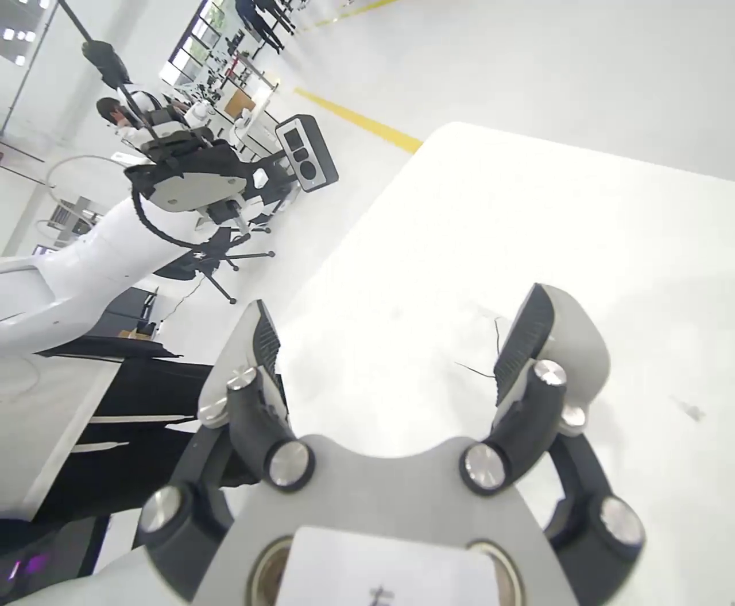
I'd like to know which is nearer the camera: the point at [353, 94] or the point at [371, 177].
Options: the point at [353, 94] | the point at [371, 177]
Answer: the point at [371, 177]
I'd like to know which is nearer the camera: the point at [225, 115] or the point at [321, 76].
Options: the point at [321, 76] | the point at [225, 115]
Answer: the point at [225, 115]
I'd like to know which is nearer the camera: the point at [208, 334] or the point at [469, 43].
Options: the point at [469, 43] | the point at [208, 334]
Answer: the point at [469, 43]
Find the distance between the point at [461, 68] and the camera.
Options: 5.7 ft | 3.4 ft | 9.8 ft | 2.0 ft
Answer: 5.7 ft
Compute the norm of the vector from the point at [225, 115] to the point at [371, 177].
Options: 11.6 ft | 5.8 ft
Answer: 5.8 ft
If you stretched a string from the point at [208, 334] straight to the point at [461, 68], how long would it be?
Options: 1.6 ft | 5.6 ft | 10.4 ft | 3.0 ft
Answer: 10.4 ft
